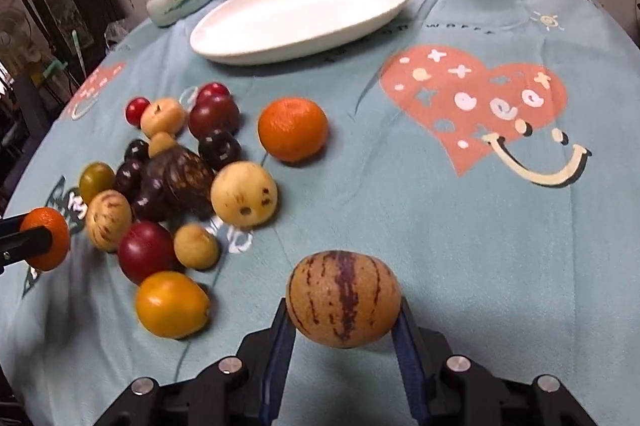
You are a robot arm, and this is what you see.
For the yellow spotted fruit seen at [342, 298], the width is 38 mm.
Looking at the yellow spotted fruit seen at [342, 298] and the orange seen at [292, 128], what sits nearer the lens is the yellow spotted fruit.
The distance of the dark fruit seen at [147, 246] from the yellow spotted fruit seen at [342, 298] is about 128 mm.
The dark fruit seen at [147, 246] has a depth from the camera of 151 mm.
